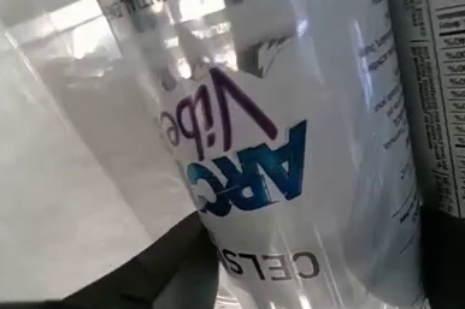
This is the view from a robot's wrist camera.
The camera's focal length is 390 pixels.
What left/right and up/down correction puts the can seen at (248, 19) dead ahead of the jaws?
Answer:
left by 0.02 m; up by 0.05 m
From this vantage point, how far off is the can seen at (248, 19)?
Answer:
about 0.06 m
